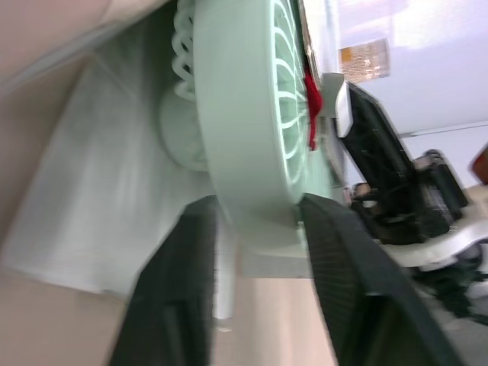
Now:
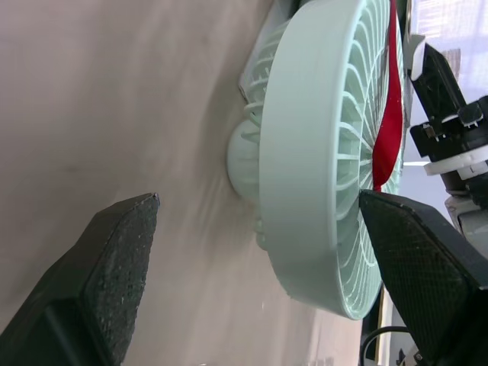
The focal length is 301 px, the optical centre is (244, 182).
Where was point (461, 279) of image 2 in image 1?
on the gripper
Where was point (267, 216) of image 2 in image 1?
moved
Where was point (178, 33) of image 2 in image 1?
out of view
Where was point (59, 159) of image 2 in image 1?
out of view
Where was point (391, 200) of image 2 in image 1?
on the gripper
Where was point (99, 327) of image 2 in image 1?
on the gripper
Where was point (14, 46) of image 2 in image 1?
out of view
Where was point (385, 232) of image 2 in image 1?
on the gripper
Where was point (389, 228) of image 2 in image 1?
on the gripper
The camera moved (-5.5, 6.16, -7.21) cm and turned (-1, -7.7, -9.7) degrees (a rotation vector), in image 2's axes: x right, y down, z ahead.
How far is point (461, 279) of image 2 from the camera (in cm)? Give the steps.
Same point in image 1: it moves with the camera, so can't triangulate
Depth by eye ≈ 5.8 cm
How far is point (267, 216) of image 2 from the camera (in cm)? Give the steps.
Same point in image 1: it moved, so can't triangulate
Depth by eye ≈ 8.9 cm
